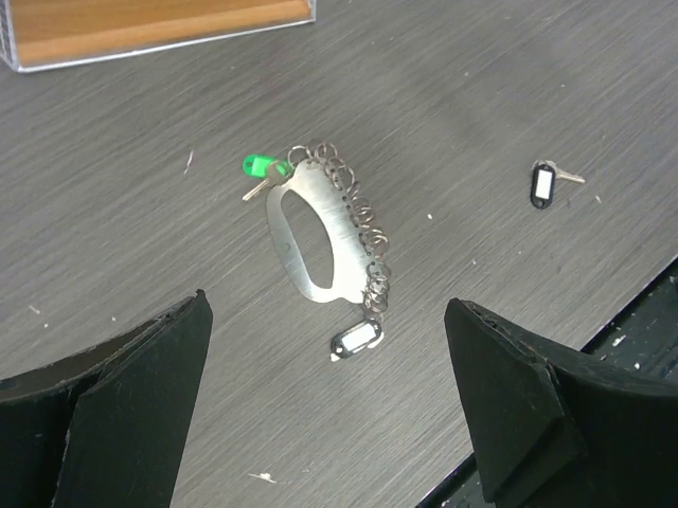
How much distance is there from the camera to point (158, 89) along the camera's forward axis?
16.22 inches

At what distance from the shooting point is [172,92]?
413mm

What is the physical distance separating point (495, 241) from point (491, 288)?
4.7cm

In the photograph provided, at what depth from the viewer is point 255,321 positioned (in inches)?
14.61

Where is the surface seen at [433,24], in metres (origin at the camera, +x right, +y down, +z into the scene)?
(0.105, -0.260, 0.464)

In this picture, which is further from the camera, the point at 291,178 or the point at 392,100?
the point at 392,100

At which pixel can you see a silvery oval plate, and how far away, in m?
(318, 238), 0.394 m

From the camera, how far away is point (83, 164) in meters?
0.39

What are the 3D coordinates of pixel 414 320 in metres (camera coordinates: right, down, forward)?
(0.069, 0.059, 0.385)

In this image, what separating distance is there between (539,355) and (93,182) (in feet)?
1.35

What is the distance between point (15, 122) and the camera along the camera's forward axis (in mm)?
390

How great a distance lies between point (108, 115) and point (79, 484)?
0.41 m

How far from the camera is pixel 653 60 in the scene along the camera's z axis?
485 millimetres

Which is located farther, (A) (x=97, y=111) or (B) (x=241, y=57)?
(B) (x=241, y=57)

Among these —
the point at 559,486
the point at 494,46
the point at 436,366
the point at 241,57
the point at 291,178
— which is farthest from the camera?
the point at 494,46

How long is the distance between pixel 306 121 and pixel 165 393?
1.171 ft

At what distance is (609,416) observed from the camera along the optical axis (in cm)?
6.4

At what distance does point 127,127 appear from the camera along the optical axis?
40.0 cm
